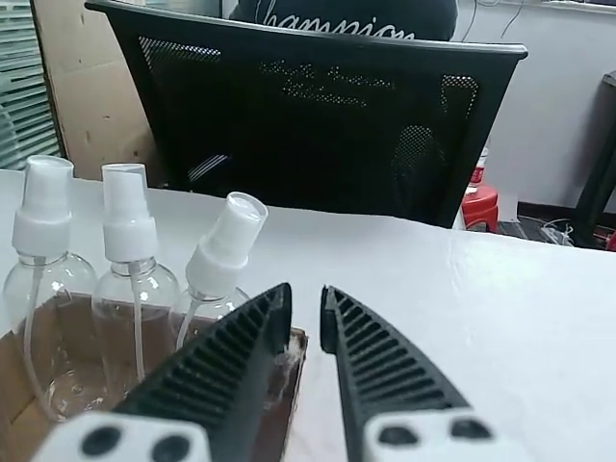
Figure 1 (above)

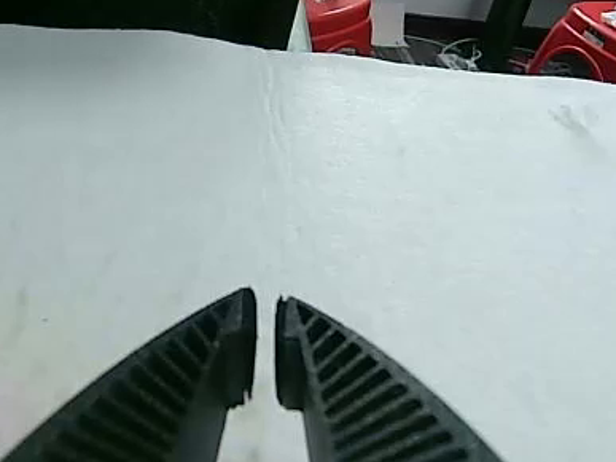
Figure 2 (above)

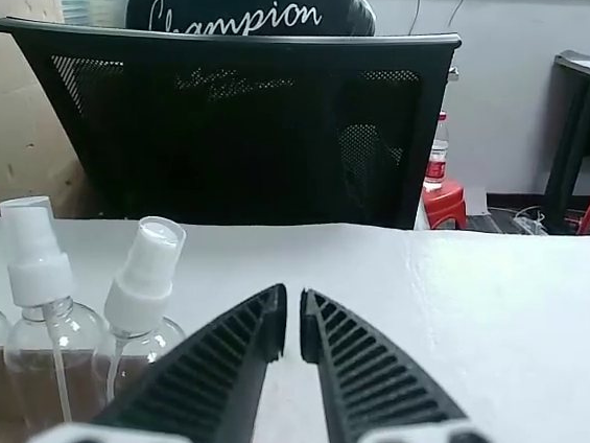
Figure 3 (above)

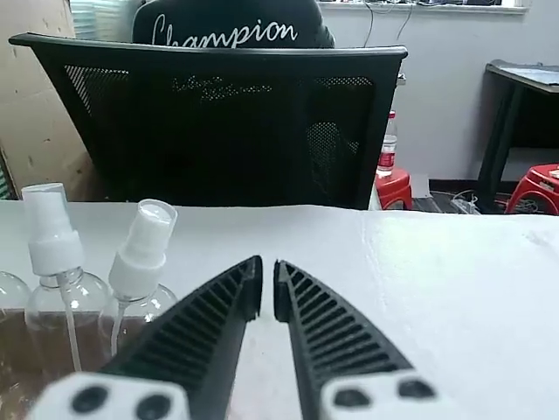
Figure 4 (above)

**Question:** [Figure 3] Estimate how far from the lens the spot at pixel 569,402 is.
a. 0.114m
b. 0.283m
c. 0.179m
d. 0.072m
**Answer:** b.

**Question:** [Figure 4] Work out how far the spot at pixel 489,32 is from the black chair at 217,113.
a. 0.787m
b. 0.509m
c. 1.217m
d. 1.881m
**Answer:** d.

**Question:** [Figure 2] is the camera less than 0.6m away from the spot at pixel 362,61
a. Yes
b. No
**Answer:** a.

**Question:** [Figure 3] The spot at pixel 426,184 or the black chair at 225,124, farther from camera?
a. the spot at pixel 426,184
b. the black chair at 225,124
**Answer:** a.

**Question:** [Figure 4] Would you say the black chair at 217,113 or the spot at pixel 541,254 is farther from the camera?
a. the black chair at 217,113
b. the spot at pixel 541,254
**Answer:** a.

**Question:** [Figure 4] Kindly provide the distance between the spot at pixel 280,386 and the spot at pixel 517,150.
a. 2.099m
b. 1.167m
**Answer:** a.

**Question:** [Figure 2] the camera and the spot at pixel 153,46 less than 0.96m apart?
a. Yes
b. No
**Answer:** a.

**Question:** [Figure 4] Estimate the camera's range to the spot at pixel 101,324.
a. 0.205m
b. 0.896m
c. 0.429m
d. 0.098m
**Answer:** a.

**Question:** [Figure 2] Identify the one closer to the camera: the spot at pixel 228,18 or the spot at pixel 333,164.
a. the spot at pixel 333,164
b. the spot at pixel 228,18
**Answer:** a.

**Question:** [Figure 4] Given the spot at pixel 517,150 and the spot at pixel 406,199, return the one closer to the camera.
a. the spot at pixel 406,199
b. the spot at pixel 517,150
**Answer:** a.

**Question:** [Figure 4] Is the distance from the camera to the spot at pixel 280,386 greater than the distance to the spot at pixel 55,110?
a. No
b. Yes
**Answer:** a.

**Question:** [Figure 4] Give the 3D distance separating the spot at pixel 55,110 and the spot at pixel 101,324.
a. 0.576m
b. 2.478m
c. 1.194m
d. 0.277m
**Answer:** c.

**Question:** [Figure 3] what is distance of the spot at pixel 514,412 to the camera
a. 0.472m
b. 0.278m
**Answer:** b.

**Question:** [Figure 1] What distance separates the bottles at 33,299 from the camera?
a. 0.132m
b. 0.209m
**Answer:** b.

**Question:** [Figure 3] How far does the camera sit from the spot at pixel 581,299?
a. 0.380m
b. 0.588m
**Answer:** a.

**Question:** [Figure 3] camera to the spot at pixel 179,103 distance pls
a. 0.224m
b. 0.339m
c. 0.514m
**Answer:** c.

